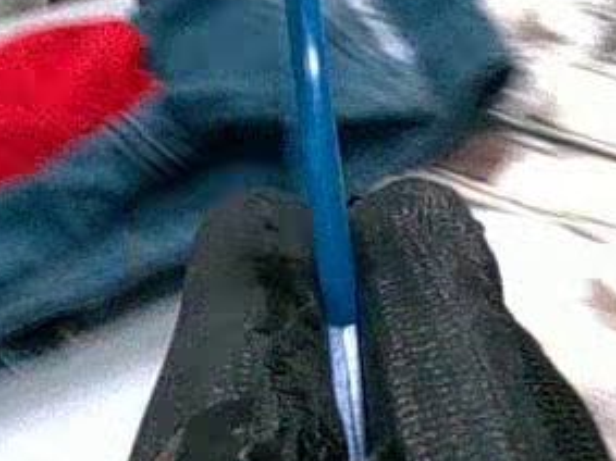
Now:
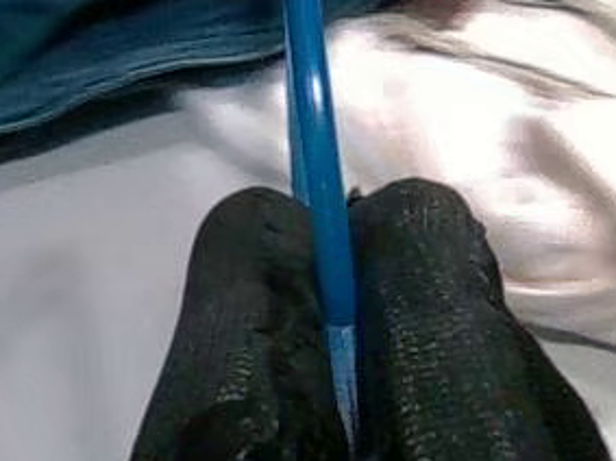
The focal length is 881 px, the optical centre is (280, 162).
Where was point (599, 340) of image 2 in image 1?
out of view
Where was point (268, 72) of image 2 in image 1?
hidden
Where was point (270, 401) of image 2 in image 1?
on the gripper
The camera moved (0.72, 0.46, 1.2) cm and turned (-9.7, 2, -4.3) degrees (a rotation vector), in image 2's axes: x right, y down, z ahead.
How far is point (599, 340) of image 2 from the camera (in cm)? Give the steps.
Match in image 1: out of view, so can't triangulate
Depth by eye ≈ 21.1 cm
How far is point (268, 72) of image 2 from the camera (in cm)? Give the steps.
Match in image 1: hidden, so can't triangulate
Depth by eye ≈ 31.3 cm
